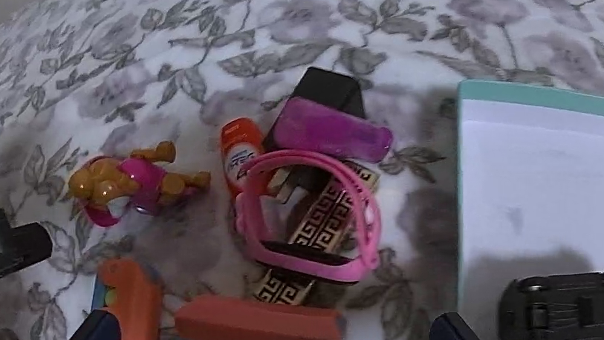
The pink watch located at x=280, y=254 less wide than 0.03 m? no
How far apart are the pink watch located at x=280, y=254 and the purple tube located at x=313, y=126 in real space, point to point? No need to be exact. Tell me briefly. That's roughly 0.05 m.
